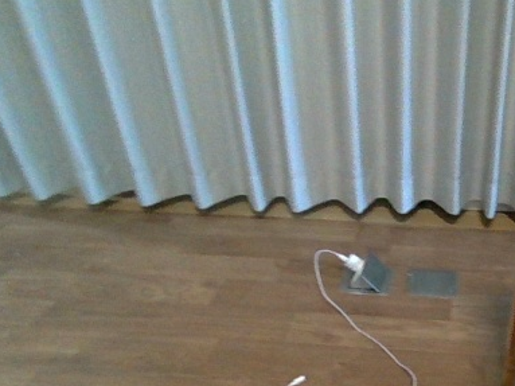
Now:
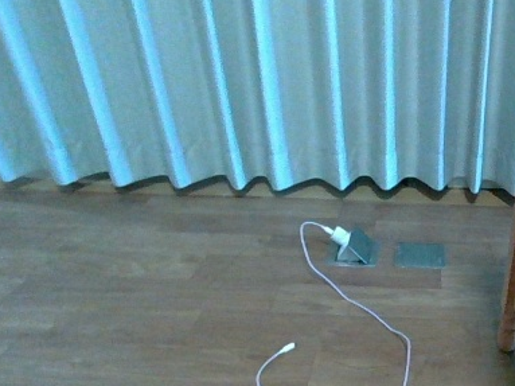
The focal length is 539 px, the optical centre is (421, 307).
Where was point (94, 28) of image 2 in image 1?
[124, 58]
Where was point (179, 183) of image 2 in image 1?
[202, 204]
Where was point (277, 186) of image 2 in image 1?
[296, 207]
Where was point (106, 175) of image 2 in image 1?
[133, 194]
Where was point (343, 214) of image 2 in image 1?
[359, 238]
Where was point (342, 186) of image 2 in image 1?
[359, 209]
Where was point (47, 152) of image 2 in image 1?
[79, 172]
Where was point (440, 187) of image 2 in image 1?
[455, 211]
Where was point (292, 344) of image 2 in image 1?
[303, 377]
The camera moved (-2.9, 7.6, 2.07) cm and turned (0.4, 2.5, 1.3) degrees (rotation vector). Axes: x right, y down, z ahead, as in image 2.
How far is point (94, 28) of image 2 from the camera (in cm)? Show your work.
In image 1: (124, 58)
Lens distortion: small
Without the rotation = (124, 58) rotated by (-0.4, -2.5, -1.3) degrees = (88, 63)
Disparity in y = 63 − 28 = 35 px
Pixels from centre = 63 − 307 = -244 px
Depth = (focal length × move down − pixels from centre × move ahead) ÷ disparity = (539 × 7.6 − (-244) × 2.07) ÷ 35 = (4096.4 − (-505.08)) ÷ 35 = 4601.48 ÷ 35 = 131.5 cm
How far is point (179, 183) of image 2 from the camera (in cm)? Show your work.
In image 1: (202, 204)
Lens distortion: small
Without the rotation = (202, 204) rotated by (-0.4, -2.5, -1.3) degrees = (172, 211)
Disparity in y = 211 − 183 = 28 px
Pixels from centre = 211 − 307 = -96 px
Depth = (focal length × move down − pixels from centre × move ahead) ÷ disparity = (539 × 7.6 − (-96) × 2.07) ÷ 28 = (4096.4 − (-198.72)) ÷ 28 = 4295.12 ÷ 28 = 153.4 cm
